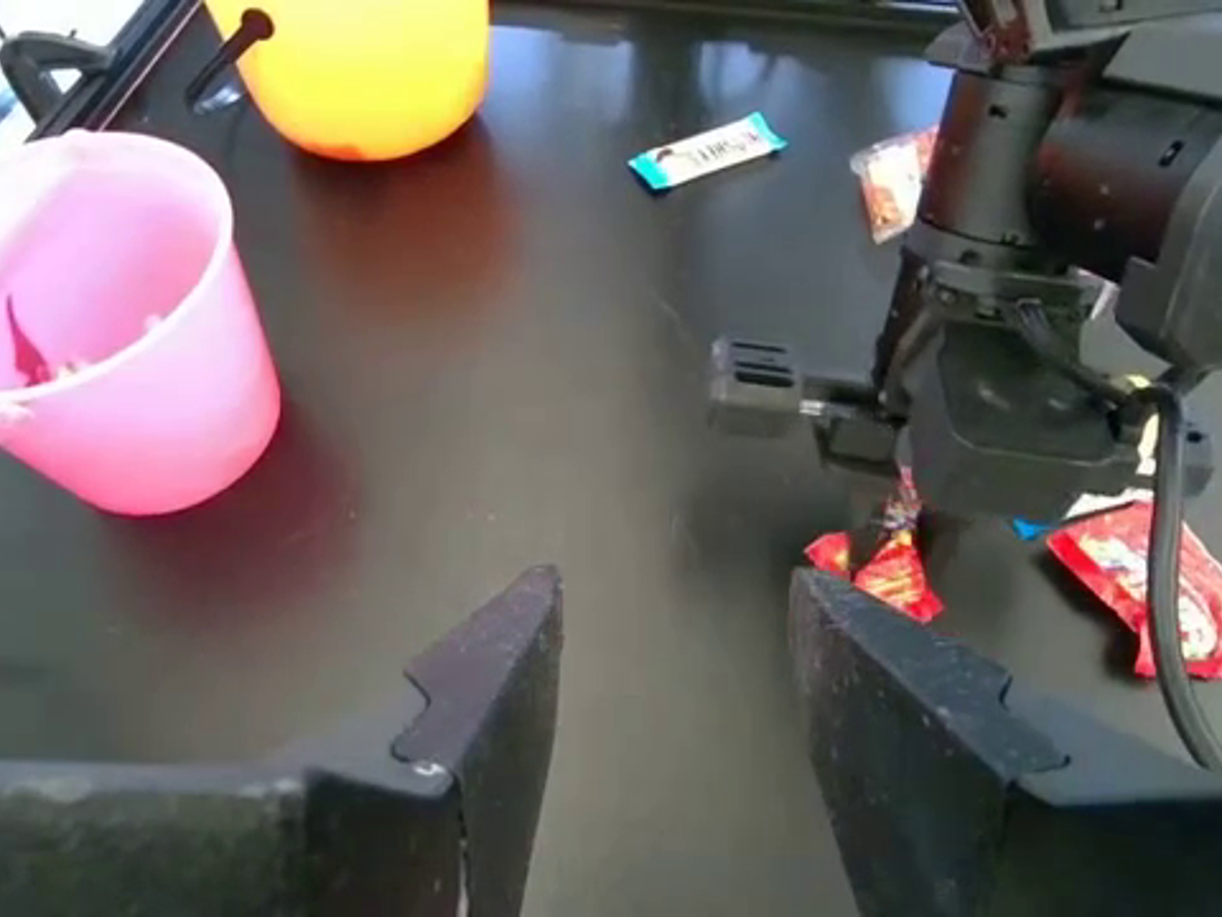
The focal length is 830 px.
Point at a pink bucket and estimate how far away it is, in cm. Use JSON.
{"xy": [59, 332], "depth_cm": 40.5}
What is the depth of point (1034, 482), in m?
0.252
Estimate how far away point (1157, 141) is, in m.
0.201
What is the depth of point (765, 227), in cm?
48.3
